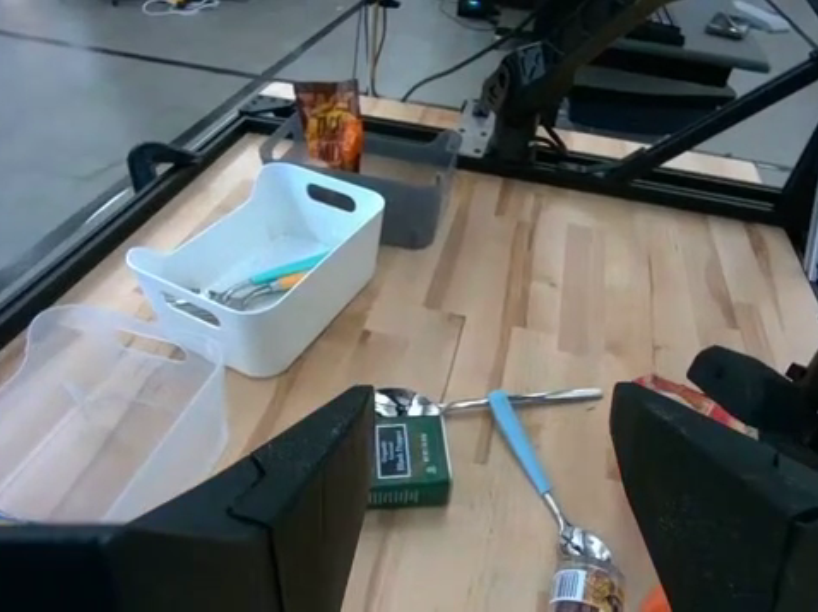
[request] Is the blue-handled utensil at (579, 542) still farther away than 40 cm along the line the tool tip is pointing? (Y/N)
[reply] N
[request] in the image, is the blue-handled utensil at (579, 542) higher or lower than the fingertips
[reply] lower
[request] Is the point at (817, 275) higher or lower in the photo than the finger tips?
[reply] higher
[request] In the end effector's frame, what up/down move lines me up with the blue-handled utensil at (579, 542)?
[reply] down by 21.2 cm
